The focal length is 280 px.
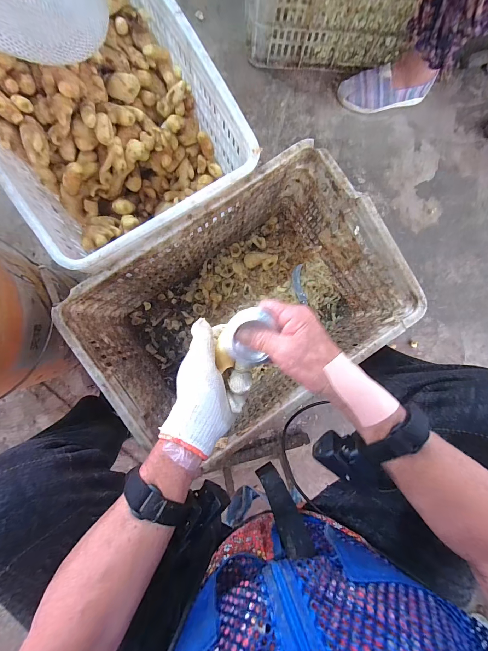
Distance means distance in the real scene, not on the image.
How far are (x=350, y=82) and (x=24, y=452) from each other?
39.69 inches

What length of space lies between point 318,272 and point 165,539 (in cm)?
59.0

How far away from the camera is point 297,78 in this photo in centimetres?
73.6

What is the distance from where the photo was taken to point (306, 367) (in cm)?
26.2

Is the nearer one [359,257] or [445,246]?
[359,257]

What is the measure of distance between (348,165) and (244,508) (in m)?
0.866

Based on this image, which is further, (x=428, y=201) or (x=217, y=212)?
(x=428, y=201)

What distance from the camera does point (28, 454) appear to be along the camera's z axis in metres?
0.286

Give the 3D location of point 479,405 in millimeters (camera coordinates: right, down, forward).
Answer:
(243, 82, 287)

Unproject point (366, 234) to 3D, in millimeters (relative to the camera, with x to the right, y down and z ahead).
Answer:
(214, -160, 490)

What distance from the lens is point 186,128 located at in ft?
1.832

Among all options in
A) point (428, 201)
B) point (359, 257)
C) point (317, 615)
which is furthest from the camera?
point (428, 201)

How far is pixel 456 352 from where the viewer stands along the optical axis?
2.551 feet

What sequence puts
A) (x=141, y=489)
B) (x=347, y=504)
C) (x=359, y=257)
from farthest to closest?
(x=359, y=257) → (x=347, y=504) → (x=141, y=489)

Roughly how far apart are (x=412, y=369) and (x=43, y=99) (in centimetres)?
75.0

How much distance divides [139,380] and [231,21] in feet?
3.191

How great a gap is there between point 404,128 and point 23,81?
0.877 m

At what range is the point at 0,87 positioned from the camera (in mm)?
455

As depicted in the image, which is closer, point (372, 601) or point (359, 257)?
point (372, 601)

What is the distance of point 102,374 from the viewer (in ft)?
1.433

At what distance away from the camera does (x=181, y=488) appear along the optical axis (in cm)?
27.7

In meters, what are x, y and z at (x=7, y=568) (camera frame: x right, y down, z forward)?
(-0.200, 0.206, 0.237)

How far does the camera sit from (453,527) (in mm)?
249
